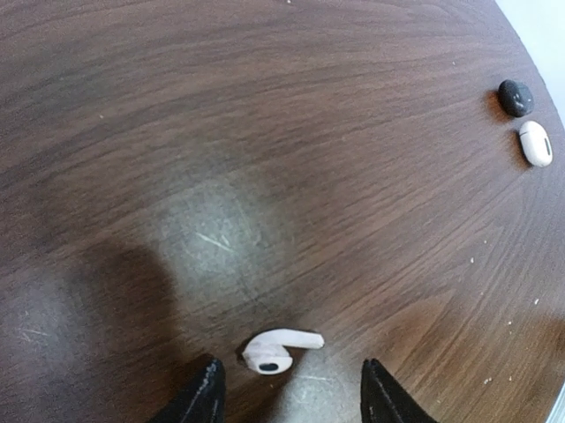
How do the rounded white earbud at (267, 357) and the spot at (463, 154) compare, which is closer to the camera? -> the rounded white earbud at (267, 357)
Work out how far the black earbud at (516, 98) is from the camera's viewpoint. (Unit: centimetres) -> 20.9 centimetres
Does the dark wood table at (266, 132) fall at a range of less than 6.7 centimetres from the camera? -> no
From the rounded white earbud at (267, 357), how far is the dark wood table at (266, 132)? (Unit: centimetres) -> 8.8 centimetres
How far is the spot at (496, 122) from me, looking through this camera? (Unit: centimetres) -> 21.1 centimetres
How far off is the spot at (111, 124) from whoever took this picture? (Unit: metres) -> 0.096 metres
